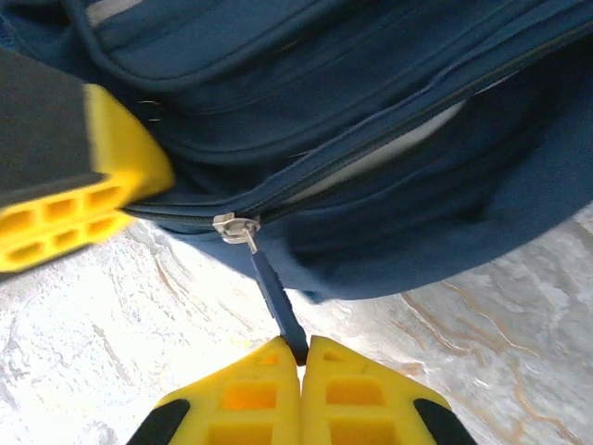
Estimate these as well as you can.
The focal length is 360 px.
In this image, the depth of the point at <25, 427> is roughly 227 millimeters.
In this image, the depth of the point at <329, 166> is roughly 107 millimeters.
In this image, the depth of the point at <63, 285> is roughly 234 millimeters.
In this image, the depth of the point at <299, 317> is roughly 185 millimeters.
